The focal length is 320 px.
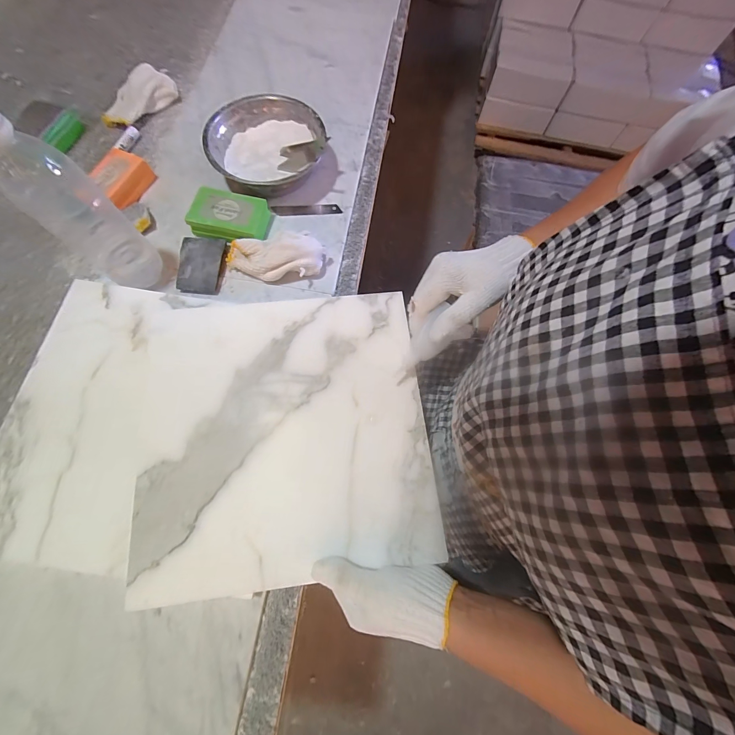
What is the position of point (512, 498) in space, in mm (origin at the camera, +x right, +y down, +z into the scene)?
(87, 78, 189)

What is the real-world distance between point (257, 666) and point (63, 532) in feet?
0.759

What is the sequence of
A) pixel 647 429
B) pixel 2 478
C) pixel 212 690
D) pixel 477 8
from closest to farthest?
pixel 647 429
pixel 212 690
pixel 2 478
pixel 477 8

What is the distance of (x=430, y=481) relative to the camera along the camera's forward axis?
0.334 metres

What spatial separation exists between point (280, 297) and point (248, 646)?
1.239 ft

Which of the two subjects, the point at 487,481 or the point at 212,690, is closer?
the point at 487,481

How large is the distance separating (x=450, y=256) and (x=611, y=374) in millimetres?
225

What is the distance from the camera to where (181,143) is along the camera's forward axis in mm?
487

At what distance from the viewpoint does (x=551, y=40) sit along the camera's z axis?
1355 millimetres

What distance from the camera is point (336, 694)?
0.901 metres

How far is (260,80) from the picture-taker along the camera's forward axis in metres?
0.543

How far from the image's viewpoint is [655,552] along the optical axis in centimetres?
12.3

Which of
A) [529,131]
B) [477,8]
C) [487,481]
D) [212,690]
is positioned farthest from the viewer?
[477,8]

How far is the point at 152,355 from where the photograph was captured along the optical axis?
1.181ft

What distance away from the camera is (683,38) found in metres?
1.284

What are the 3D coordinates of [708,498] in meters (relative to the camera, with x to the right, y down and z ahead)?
(0.124, 0.048, 0.115)

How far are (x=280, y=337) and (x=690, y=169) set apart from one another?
0.343m

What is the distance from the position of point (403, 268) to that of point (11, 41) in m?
1.086

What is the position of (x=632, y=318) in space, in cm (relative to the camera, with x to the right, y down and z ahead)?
(12.3, -2.3, 14.6)

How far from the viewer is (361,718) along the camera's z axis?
89.5cm

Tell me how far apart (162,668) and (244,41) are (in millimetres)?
905

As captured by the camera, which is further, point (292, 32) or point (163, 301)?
point (292, 32)

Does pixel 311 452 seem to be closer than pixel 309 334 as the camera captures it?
Yes
